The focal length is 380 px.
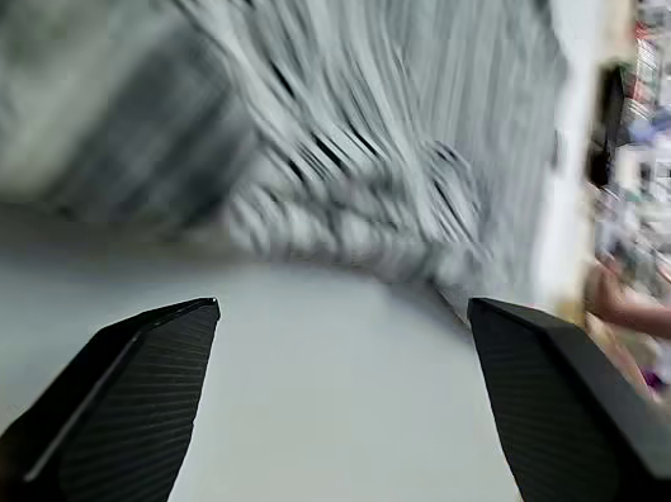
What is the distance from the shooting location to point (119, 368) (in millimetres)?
62

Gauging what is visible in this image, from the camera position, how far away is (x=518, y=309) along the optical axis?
0.082 meters

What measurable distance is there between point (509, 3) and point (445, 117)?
129 mm

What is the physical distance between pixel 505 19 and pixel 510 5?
0.017m

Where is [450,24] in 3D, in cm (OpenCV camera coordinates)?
(6.1, -11.8, 21.3)

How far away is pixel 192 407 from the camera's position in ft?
0.284

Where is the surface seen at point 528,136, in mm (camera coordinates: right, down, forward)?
(164, -97, 332)

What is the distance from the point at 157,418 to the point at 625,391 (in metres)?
0.080

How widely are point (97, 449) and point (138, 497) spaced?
16 mm

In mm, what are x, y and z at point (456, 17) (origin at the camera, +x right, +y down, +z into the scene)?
(65, -125, 218)

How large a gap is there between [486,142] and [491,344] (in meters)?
0.210

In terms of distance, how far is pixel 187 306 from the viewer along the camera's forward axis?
0.085 metres

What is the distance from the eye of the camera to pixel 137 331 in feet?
0.227

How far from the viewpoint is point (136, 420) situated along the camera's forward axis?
65 millimetres

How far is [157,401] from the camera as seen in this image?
0.235 ft

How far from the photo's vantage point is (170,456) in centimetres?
7.6

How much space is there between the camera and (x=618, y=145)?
63.6cm
